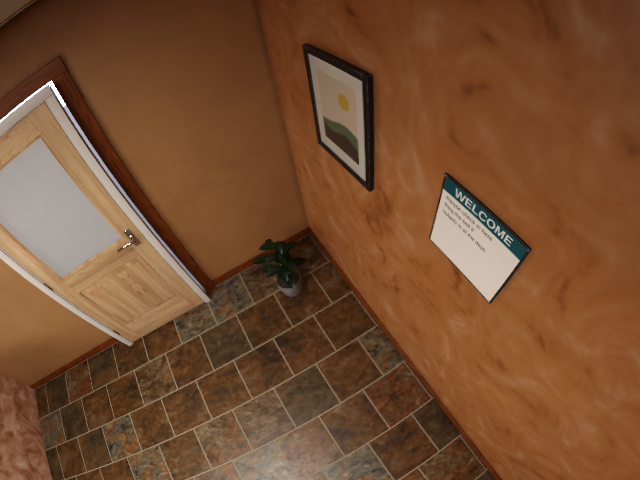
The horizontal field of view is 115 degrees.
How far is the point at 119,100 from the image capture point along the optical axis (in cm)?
124.7

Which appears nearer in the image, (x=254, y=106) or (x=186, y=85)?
(x=186, y=85)

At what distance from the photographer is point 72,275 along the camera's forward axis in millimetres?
1611

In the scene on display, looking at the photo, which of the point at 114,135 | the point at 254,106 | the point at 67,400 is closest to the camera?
the point at 114,135

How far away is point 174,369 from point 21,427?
1840 mm

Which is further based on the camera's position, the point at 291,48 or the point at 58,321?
the point at 58,321

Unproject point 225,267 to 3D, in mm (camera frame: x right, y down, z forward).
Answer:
(-783, 228, 2556)

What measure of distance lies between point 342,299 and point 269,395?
0.914 meters

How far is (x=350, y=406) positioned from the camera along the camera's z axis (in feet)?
6.418

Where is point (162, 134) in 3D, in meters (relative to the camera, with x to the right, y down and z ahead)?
(-0.851, -0.570, 1.514)

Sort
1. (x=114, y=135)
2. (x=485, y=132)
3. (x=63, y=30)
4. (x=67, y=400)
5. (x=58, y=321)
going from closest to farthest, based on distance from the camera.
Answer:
(x=485, y=132) → (x=63, y=30) → (x=114, y=135) → (x=58, y=321) → (x=67, y=400)

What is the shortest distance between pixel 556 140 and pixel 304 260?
196.7cm

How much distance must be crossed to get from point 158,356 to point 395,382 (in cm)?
188.7

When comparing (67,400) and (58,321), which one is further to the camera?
(67,400)

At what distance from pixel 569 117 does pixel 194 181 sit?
1882 millimetres

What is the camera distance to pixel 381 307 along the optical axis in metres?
2.035

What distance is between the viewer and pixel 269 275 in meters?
2.175

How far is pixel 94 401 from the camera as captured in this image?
206.8 cm

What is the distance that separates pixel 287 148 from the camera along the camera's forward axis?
2058 millimetres

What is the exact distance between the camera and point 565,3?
291mm

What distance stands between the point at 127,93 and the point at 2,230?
1.047 m

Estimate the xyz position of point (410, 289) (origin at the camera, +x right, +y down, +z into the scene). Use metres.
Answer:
(0.430, 0.235, 1.460)

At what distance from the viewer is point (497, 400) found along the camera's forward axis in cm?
111.9
